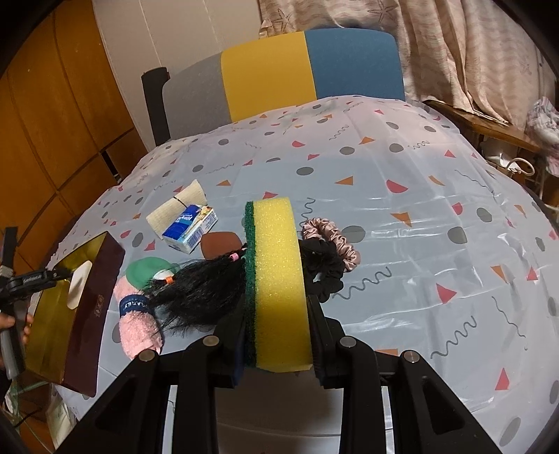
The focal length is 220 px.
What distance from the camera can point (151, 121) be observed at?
95.6 cm

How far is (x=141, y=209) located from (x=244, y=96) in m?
0.663

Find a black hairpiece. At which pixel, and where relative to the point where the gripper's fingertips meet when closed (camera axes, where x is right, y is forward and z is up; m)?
(196,290), offset (-0.067, 0.034, -0.001)

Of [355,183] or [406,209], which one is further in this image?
[355,183]

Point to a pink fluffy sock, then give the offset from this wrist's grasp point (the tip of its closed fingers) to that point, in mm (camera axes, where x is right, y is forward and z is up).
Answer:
(138, 325), offset (-145, 48, -48)

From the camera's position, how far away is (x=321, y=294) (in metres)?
0.192

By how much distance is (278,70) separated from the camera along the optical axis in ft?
2.144

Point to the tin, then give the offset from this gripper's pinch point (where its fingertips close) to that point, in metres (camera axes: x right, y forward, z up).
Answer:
[101,307], offset (-0.259, 0.097, -0.058)

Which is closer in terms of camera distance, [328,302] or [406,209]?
[328,302]

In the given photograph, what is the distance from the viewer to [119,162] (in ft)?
3.441

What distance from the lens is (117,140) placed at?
3.316 feet

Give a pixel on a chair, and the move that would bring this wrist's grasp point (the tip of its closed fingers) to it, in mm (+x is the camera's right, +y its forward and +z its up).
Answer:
[307, 70], offset (117, 502, 714)

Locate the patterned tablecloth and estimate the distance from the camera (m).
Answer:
[419, 210], 0.243 m

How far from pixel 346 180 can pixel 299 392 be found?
295mm

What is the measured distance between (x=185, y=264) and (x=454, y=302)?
0.321m

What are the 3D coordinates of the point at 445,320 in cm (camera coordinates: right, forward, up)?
(16.1, 15.0, -7.3)

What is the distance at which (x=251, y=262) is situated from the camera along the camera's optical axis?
0.112 meters

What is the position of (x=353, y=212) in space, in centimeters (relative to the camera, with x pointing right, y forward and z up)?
(10.0, 27.2, 4.2)

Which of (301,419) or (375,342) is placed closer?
(301,419)

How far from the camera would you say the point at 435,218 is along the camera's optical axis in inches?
8.88

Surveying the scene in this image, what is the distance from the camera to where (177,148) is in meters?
0.666

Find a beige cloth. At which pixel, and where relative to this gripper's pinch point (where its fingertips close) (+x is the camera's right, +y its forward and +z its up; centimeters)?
(178, 203), offset (-15.8, 18.2, 10.1)
